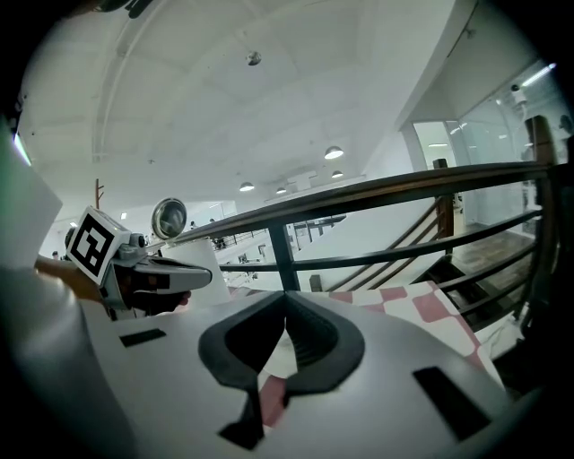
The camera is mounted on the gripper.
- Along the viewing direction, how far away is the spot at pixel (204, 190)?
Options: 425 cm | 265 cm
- 425 cm
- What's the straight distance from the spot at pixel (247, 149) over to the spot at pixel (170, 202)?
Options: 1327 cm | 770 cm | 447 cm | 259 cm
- 447 cm
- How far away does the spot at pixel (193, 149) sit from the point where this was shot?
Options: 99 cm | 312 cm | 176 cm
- 312 cm
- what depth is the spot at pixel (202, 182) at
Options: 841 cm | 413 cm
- 413 cm
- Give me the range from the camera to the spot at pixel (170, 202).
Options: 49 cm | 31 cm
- 31 cm
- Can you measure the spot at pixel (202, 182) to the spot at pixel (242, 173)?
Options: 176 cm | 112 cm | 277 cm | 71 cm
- 176 cm
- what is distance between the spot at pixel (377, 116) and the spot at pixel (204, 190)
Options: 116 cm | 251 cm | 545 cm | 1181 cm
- 545 cm
